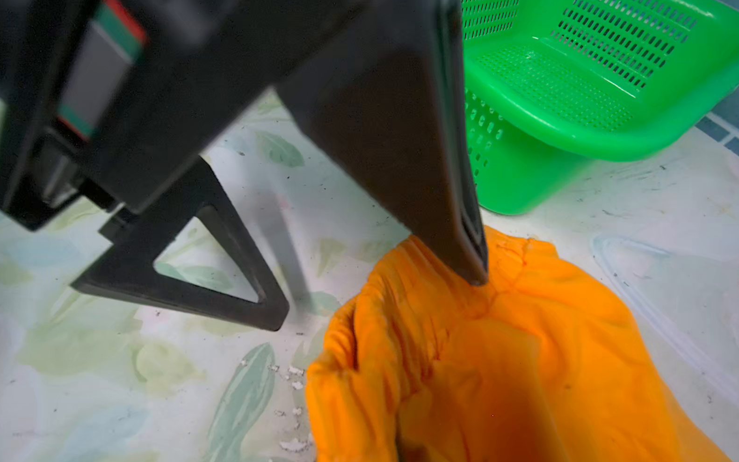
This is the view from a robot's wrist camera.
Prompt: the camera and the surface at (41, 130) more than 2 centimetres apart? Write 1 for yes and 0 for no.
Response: 1

